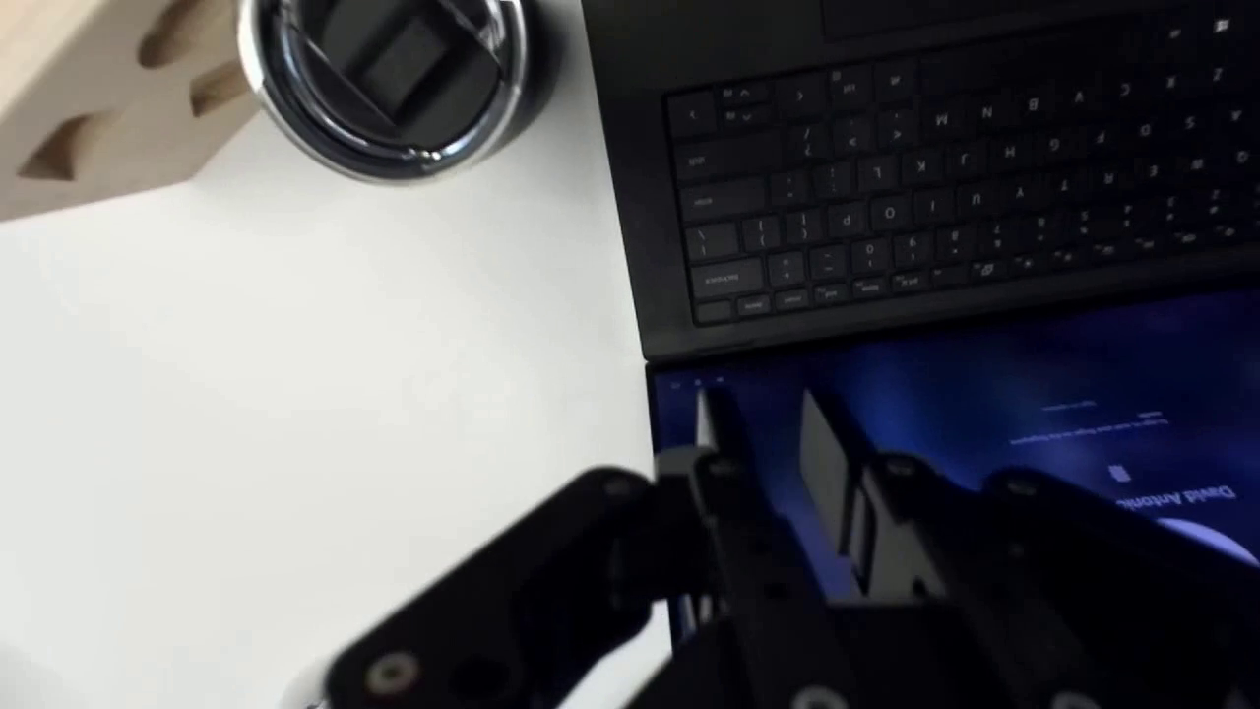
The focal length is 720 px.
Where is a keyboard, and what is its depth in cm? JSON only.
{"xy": [1039, 156], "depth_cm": 31.5}
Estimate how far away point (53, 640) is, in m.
0.420
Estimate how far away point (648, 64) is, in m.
0.304
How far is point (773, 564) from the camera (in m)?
0.094
